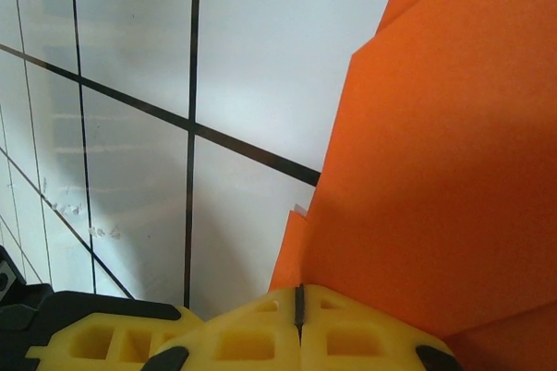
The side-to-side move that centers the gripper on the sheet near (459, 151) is 2.5 cm to the right.
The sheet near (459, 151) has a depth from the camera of 5.9 cm.
